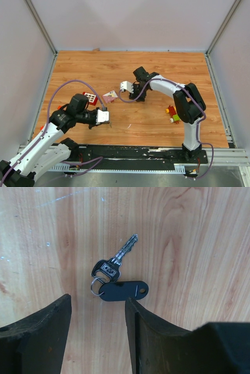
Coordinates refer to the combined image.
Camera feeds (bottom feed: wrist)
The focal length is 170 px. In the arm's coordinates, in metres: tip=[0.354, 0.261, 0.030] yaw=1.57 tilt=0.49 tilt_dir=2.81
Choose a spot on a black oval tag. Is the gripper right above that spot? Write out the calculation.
Black oval tag: at (123, 291)
Where the gripper would land: (95, 291)
Offset right in the image ≈ 0.026 m
Offset up in the image ≈ -0.001 m
Image right, in the arm's axes = (cos(yaw), sin(yaw)) = (cos(1.57), sin(1.57)) = (0.001, 1.000)
Image up, in the arm's axes = (-sin(yaw), cos(yaw)) = (-1.000, 0.001)
Move = offset right * image right + offset up * image up = 0.026 * (0.001, 1.000) + (-0.001) * (-1.000, 0.001) = (0.001, 0.026) m
Goal = tip + move = (0.354, 0.261) + (0.001, 0.026) = (0.355, 0.287) m
Length of the move = sqrt(0.001^2 + 0.026^2) = 0.026 m
Lined up (within 0.02 m)? 0.026 >= 0.02, so no
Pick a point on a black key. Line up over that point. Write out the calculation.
Black key: at (113, 265)
Where the gripper would land: (95, 291)
Offset right in the image ≈ 0.018 m
Offset up in the image ≈ 0.024 m
Image right, in the arm's axes = (cos(yaw), sin(yaw)) = (cos(1.57), sin(1.57)) = (0.001, 1.000)
Image up, in the arm's axes = (-sin(yaw), cos(yaw)) = (-1.000, 0.001)
Move = offset right * image right + offset up * image up = 0.018 * (0.001, 1.000) + 0.024 * (-1.000, 0.001) = (-0.024, 0.018) m
Goal = tip + move = (0.354, 0.261) + (-0.024, 0.018) = (0.330, 0.279) m
Length of the move = sqrt((-0.024)^2 + 0.018^2) = 0.030 m
Lined up before the move (within 0.02 m)? 0.030 >= 0.02, so no
